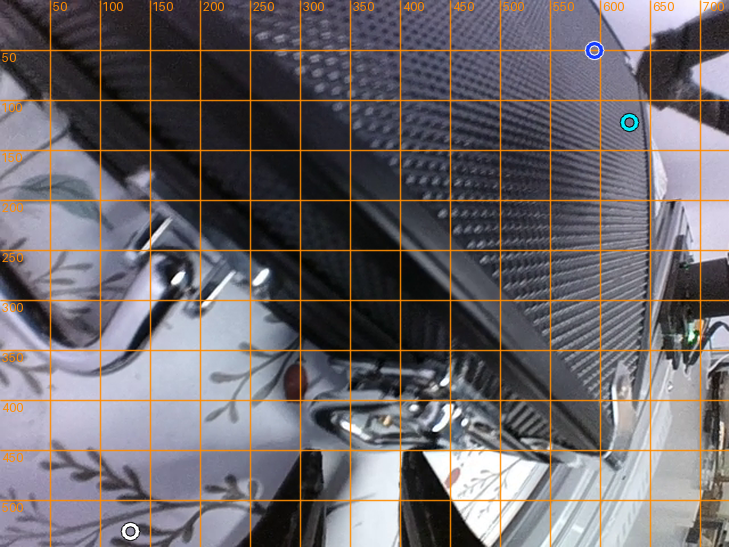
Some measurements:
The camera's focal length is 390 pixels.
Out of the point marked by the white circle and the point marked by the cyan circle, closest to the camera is the point marked by the white circle.
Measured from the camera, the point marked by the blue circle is 112 millimetres away.
